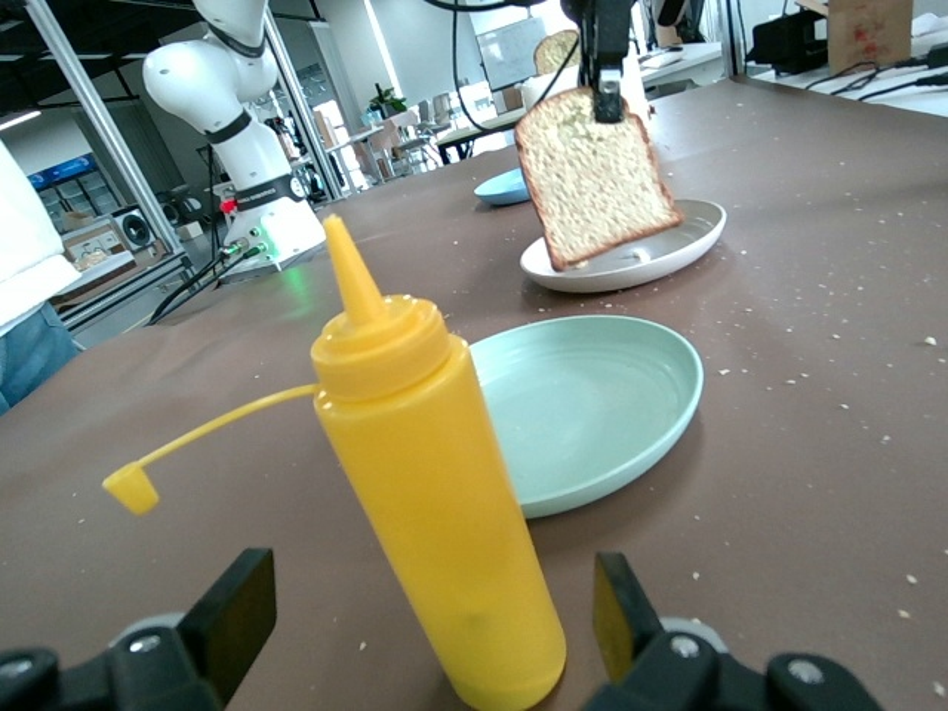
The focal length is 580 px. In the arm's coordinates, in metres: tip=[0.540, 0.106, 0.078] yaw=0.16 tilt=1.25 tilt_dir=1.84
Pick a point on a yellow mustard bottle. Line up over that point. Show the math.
Yellow mustard bottle: at (400, 400)
Where the gripper would land: below the picture
Error right in the picture: about 0.007 m
Error up in the picture: about 0.008 m
Picture right, in the arm's axes = (cos(yaw), sin(yaw)) = (cos(0.16), sin(0.16)) = (0.987, 0.159)
Picture up, in the arm's axes = (-sin(yaw), cos(yaw)) = (-0.159, 0.987)
Move = error right * picture right + error up * picture up = 0.007 * (0.987, 0.159) + 0.008 * (-0.159, 0.987) = (0.006, 0.009) m
Target = tip + move = (0.540, 0.106) + (0.006, 0.009) = (0.546, 0.115) m
Distance to move = sqrt(0.006^2 + 0.009^2) = 0.011 m
Lined up before the move (within 0.02 m)? 0.011 < 0.02, so yes
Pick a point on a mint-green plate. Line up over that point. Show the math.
Mint-green plate: at (590, 396)
Where the gripper would land: below the picture
Error right in the picture: about 0.063 m
Error up in the picture: about 0.195 m
Picture right, in the arm's axes = (cos(yaw), sin(yaw)) = (cos(0.16), sin(0.16)) = (0.987, 0.159)
Picture up, in the arm's axes = (-sin(yaw), cos(yaw)) = (-0.159, 0.987)
Move = error right * picture right + error up * picture up = 0.063 * (0.987, 0.159) + 0.195 * (-0.159, 0.987) = (0.031, 0.202) m
Target = tip + move = (0.540, 0.106) + (0.031, 0.202) = (0.571, 0.308) m
Distance to move = sqrt(0.031^2 + 0.202^2) = 0.204 m
Lined up before the move (within 0.02 m)? 0.204 >= 0.02, so no
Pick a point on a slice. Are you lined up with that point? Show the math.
Slice: at (600, 196)
Where the gripper would land: below the picture
Error right in the picture: about 0.128 m
Error up in the picture: about 0.399 m
Picture right, in the arm's axes = (cos(yaw), sin(yaw)) = (cos(0.16), sin(0.16)) = (0.987, 0.159)
Picture up, in the arm's axes = (-sin(yaw), cos(yaw)) = (-0.159, 0.987)
Move = error right * picture right + error up * picture up = 0.128 * (0.987, 0.159) + 0.399 * (-0.159, 0.987) = (0.063, 0.414) m
Target = tip + move = (0.540, 0.106) + (0.063, 0.414) = (0.603, 0.520) m
Distance to move = sqrt(0.063^2 + 0.414^2) = 0.419 m
Lined up (within 0.02 m)? 0.419 >= 0.02, so no
